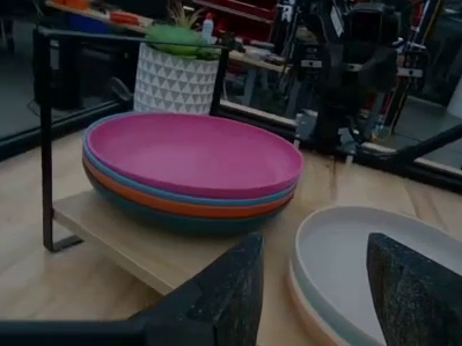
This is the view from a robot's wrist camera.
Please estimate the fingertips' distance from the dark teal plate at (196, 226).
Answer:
About 0.19 metres.
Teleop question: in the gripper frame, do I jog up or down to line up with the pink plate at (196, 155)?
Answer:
Down.
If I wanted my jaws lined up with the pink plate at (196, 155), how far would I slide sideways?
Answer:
0.10 metres to the left.
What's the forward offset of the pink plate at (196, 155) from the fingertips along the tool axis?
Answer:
About 0.27 metres.
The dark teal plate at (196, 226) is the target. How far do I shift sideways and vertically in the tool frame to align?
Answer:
0.08 metres to the left, 0.07 metres down.
